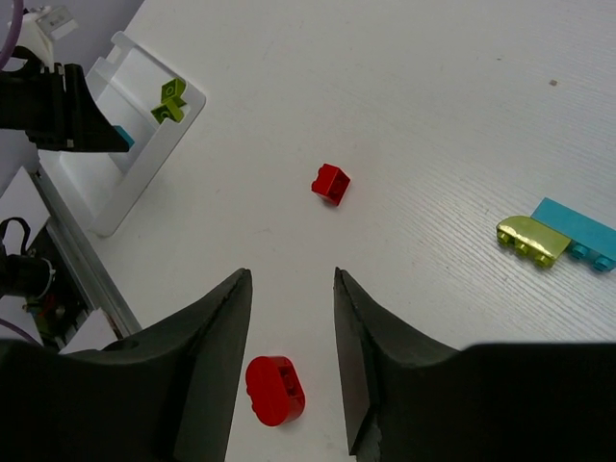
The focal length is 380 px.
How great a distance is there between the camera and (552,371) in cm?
3.3

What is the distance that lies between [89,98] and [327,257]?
34.2 cm

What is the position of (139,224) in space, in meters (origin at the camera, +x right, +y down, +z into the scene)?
(-0.246, -0.017, 0.545)

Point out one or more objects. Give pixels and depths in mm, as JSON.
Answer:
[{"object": "cyan plate", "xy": [577, 232], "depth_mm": 268}, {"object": "small red brick", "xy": [329, 184], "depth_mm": 375}, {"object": "yellow-green brick", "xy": [528, 242], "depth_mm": 282}]

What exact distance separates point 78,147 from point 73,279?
0.802ft

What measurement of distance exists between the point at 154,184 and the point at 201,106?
0.436 ft

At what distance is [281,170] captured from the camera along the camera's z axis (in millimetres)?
448

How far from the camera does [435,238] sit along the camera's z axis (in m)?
0.344

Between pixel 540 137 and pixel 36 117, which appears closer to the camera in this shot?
pixel 540 137

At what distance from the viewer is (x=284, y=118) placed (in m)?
0.466

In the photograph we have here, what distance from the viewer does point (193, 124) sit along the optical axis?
54.5cm

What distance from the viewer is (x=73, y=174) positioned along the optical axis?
0.660 meters

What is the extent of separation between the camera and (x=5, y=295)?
21.18 inches

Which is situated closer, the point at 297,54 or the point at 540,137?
the point at 540,137

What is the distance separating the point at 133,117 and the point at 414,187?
0.489 meters

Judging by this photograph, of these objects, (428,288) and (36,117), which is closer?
(428,288)

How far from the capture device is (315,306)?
383 mm

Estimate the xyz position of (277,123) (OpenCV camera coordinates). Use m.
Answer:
(-0.038, -0.141, 0.469)
